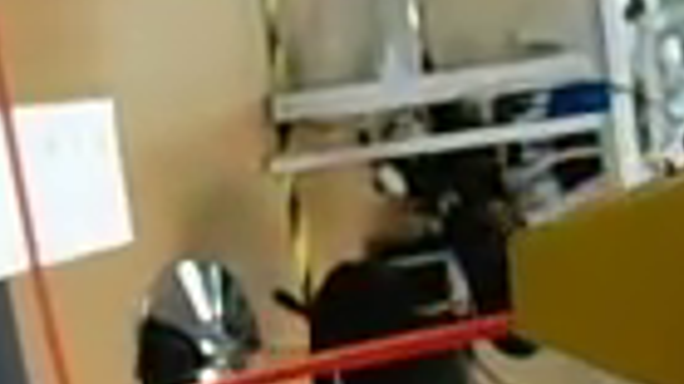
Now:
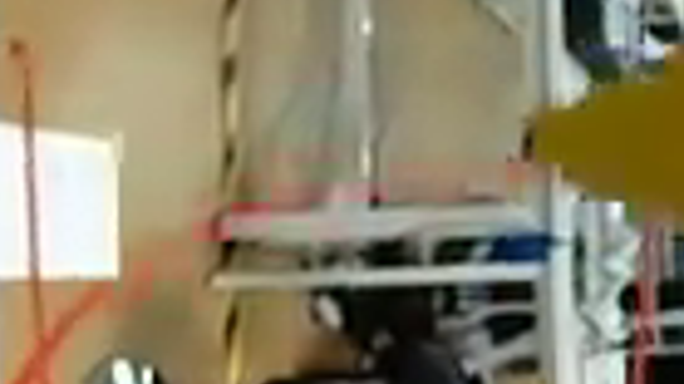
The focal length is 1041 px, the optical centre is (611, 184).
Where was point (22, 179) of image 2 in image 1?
[6, 166]
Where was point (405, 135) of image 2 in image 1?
out of view
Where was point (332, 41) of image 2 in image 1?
out of view
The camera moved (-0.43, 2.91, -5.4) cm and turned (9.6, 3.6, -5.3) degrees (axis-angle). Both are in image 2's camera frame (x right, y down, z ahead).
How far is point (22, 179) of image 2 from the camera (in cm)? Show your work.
In image 1: (6, 166)
Lens distortion: too large to triangulate
Estimated depth ~ 36.9 cm
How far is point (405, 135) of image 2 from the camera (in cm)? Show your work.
In image 1: out of view, so can't triangulate
Estimated depth ~ 318.4 cm
